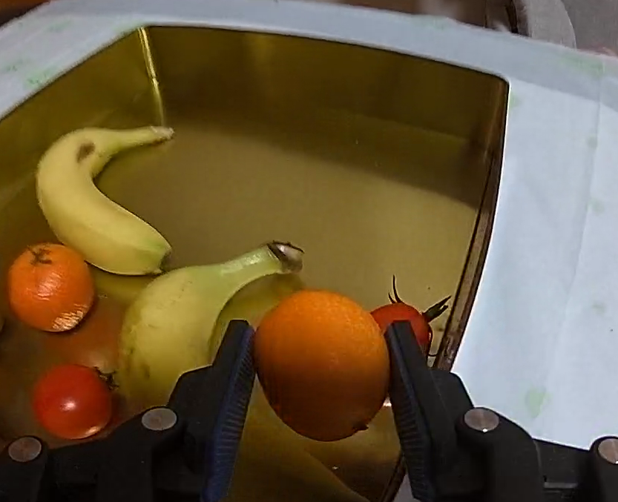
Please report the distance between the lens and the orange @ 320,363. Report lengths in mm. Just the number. 105
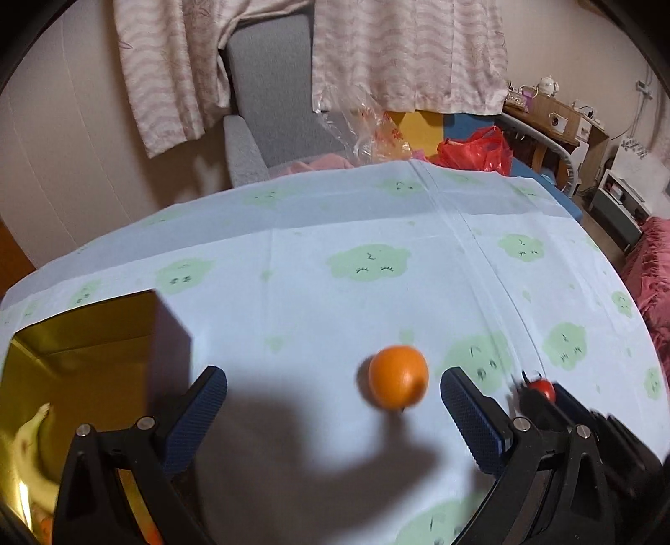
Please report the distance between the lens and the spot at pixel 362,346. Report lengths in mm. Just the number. 172
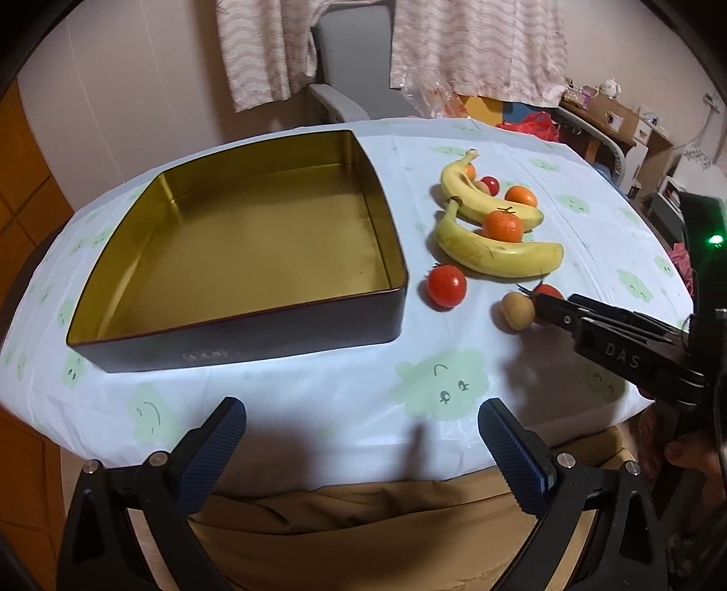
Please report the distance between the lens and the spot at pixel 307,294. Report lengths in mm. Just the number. 211
